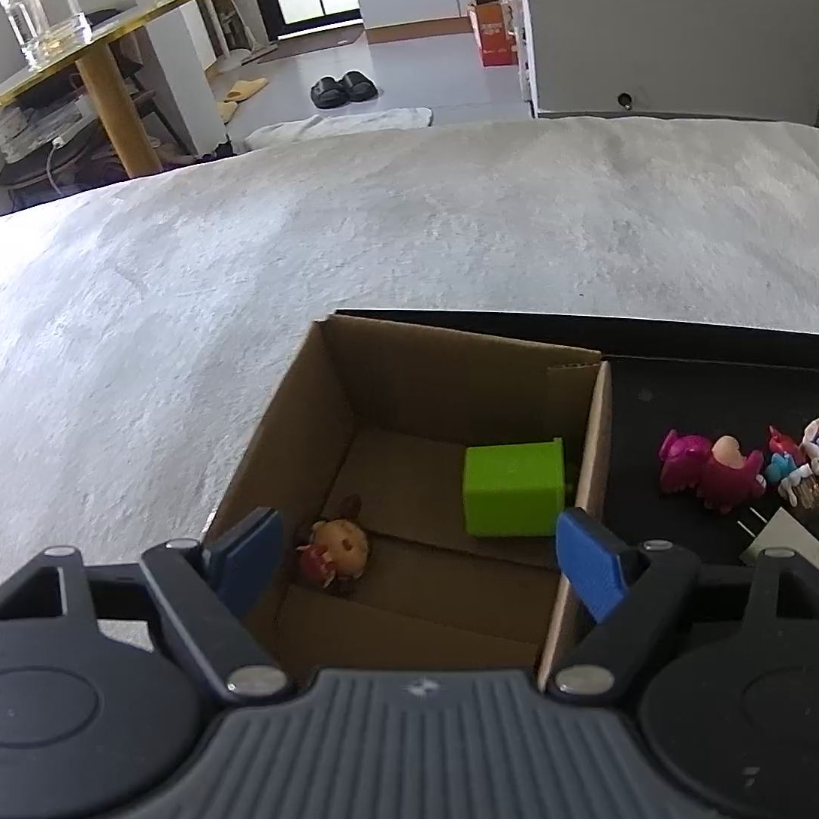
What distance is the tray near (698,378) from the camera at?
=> 33.7 cm.
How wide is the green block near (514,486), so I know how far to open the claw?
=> 4.7 cm.
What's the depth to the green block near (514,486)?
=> 25.3 cm.
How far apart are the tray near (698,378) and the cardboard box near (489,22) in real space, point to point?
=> 193.3 cm.
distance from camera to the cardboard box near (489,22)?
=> 174.4 cm.
